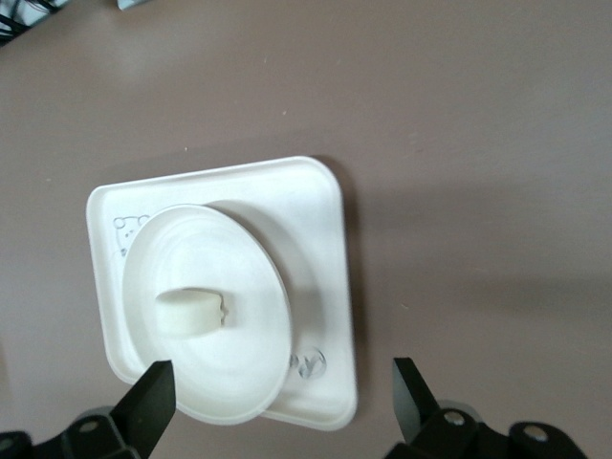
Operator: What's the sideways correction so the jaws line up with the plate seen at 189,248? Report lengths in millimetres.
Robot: Close to 104 mm left.
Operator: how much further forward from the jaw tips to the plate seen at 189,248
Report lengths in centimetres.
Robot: About 20.5 cm.
